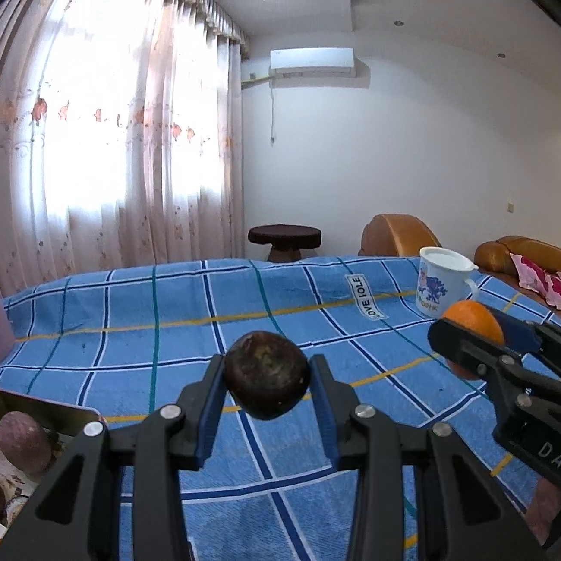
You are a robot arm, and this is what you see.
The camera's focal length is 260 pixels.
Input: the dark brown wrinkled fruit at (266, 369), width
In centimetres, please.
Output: 3.7 cm, roughly.
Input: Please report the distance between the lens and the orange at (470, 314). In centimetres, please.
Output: It's about 10.7 cm away.
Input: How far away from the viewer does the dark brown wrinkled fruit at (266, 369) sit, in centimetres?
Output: Approximately 10.4 cm.
